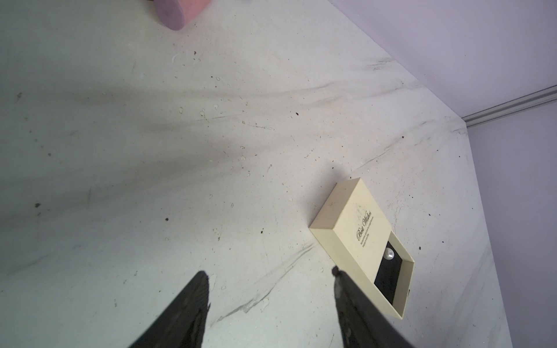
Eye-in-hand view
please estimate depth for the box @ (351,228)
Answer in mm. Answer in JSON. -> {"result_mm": 210}
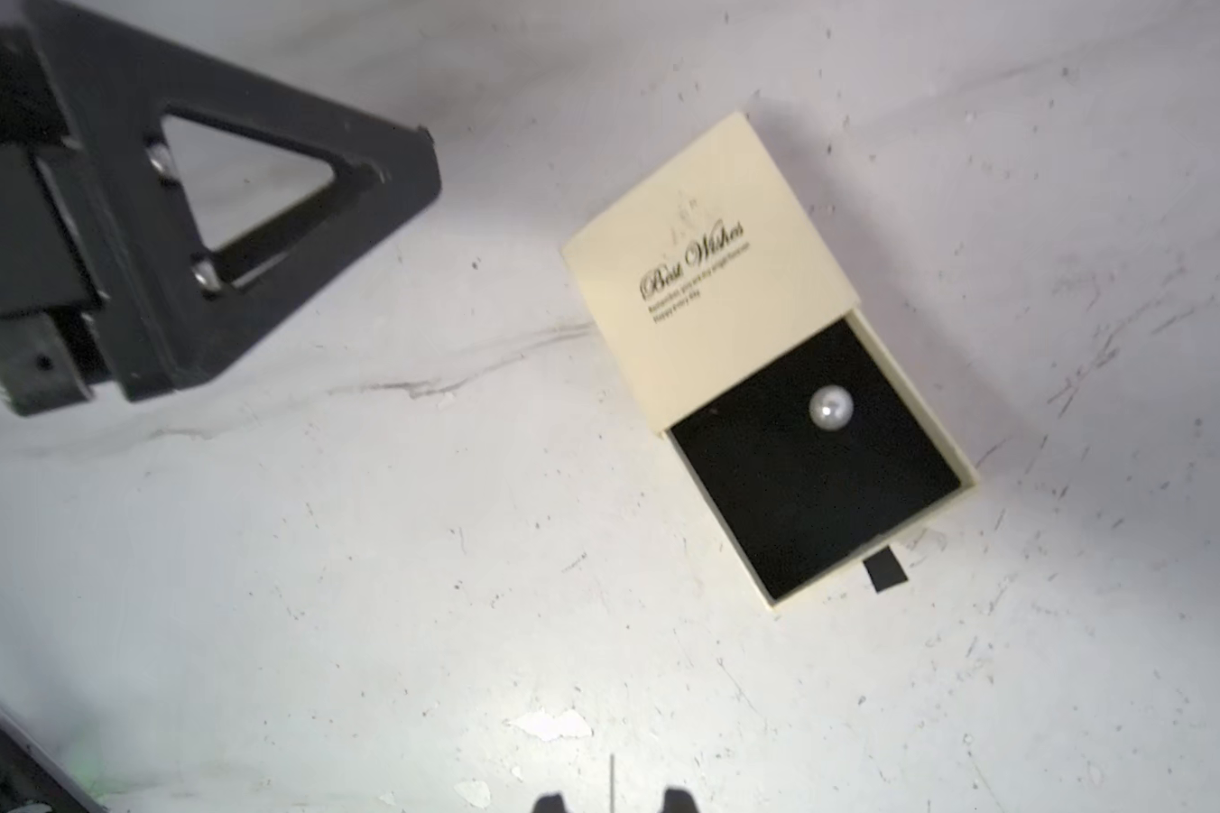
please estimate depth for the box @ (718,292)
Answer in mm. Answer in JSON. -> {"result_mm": 211}
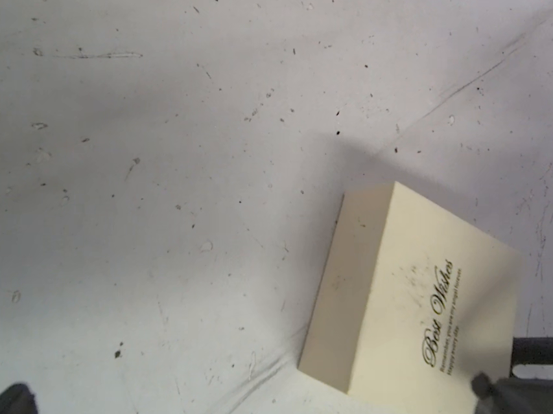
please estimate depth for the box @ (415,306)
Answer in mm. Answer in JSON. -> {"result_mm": 173}
